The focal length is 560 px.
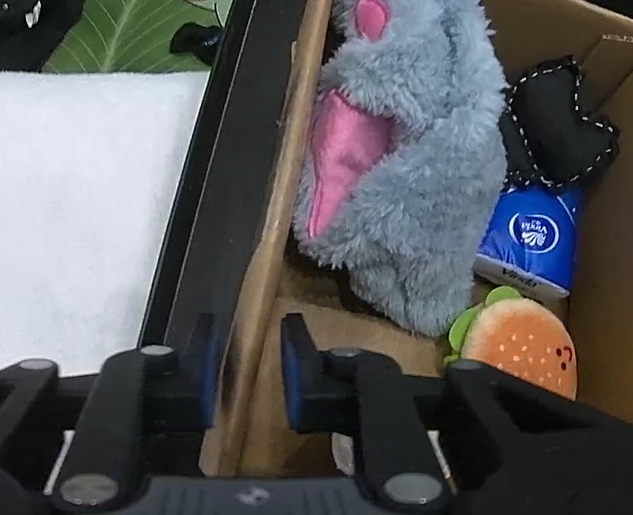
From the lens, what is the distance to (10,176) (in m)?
0.237

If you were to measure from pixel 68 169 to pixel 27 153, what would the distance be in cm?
2.5

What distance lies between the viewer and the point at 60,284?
226 millimetres

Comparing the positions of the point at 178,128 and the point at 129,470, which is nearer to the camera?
the point at 129,470

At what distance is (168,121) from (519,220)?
17.1 centimetres

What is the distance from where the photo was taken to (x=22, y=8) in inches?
26.72

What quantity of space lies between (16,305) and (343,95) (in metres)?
0.168

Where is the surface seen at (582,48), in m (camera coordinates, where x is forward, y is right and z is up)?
(0.216, 0.123, 0.089)

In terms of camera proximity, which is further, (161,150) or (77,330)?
(161,150)

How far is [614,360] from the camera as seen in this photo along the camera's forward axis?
20.1cm

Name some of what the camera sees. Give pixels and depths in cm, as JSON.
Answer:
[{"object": "grey-and-pink plush", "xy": [409, 145], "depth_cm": 17.2}, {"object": "black cushion", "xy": [554, 127], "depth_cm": 22.6}, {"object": "cardboard box", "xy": [632, 220], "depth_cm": 20.6}]

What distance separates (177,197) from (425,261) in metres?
0.098

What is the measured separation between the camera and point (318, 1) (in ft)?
0.555

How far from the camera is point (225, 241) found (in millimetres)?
229

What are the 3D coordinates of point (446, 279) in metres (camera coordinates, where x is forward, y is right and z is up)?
(0.200, 0.048, -0.009)

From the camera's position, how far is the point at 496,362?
7.71 inches

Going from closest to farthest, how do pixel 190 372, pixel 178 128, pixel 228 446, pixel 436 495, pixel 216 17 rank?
pixel 436 495 < pixel 190 372 < pixel 228 446 < pixel 178 128 < pixel 216 17

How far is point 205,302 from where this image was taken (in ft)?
0.717
